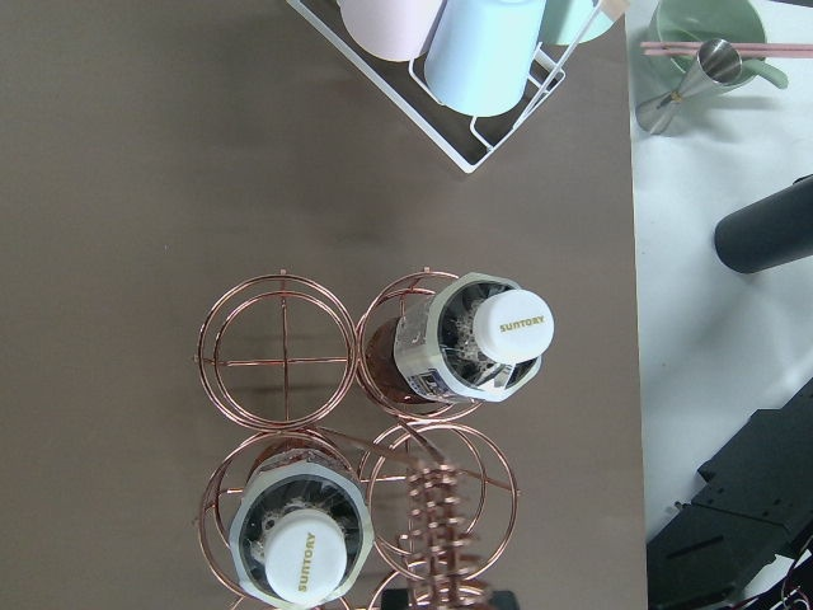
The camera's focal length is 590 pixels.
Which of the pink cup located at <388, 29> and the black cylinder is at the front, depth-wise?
pink cup
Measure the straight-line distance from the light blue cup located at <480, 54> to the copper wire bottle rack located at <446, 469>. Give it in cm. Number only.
27
